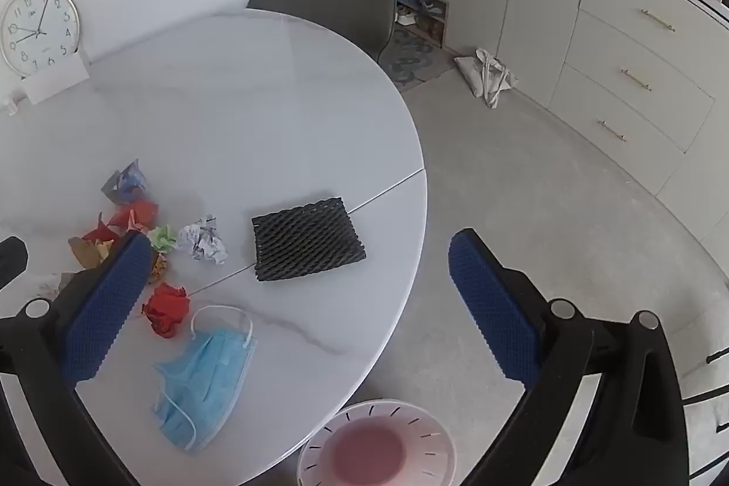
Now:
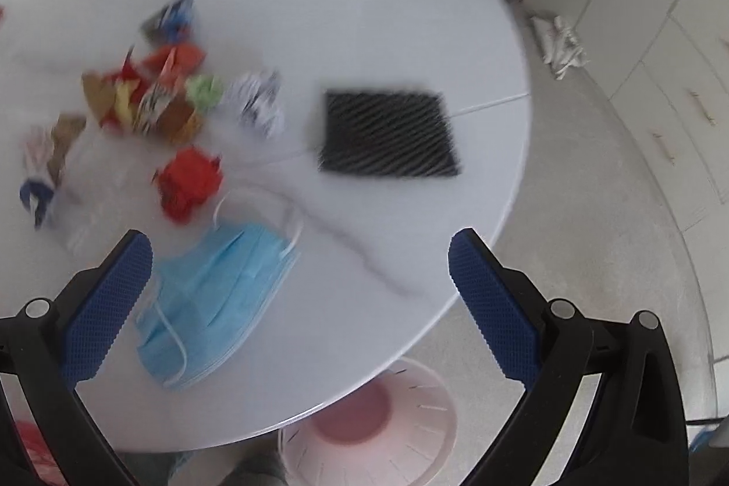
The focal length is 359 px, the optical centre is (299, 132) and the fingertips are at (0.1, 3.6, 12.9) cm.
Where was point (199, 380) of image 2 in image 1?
[209, 441]
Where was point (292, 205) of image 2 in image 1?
[244, 310]
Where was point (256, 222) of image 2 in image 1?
[220, 327]
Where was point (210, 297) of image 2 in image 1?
[199, 382]
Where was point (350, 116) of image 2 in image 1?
[273, 234]
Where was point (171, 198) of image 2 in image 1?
[158, 322]
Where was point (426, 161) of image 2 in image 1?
[336, 254]
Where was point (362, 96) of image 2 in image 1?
[281, 215]
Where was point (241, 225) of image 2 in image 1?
[210, 331]
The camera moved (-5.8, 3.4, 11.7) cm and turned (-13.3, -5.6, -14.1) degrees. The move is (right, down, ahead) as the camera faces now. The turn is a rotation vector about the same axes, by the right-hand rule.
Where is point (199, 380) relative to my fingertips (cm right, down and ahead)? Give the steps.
In image 1: (209, 441)
Lens distortion: too large to triangulate
Depth ≈ 22.5 cm
Right of the camera ≈ -7.9 cm
Down from the camera ≈ 19.6 cm
Offset = (right, down, depth) - fingertips = (-7.9, 19.6, 22.5) - (0.1, 3.6, 12.9) = (-8.0, 16.0, 9.6) cm
Between the fingers? no
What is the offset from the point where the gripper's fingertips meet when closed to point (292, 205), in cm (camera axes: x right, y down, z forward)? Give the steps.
In image 1: (244, 310)
Lens distortion: too large to triangulate
Depth ≈ 31.3 cm
Right of the camera = (x - centre x) × depth / focal length = (292 - 299) × 31.3 / 359 = -0.6 cm
Down from the camera = (y - centre y) × depth / focal length = (205 - 132) × 31.3 / 359 = 6.4 cm
Offset = (right, down, depth) - fingertips = (-0.6, 6.4, 31.3) - (0.1, 3.6, 12.9) = (-0.7, 2.8, 18.4) cm
Between the fingers? no
